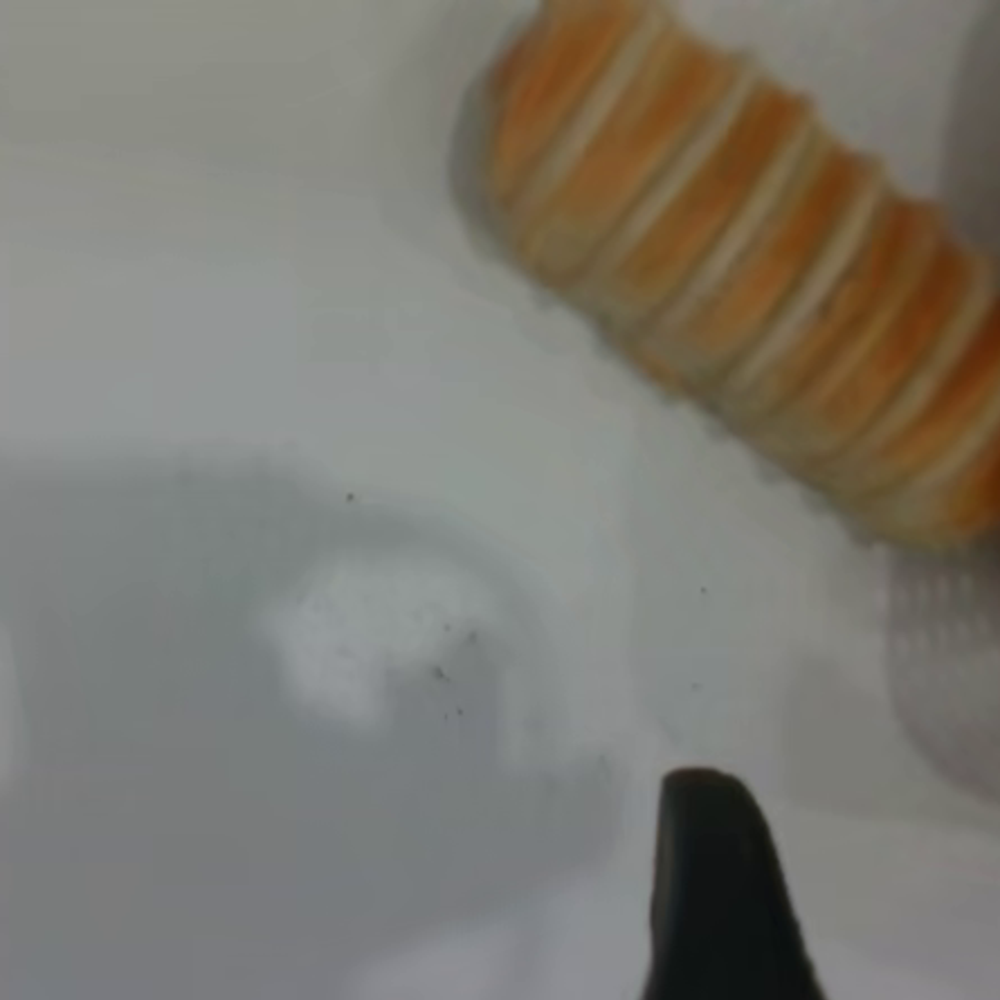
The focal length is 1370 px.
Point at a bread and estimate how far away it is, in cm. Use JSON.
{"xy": [673, 189], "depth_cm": 23.8}
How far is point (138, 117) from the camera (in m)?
0.26
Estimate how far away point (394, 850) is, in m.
0.26
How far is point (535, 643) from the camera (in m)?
0.27
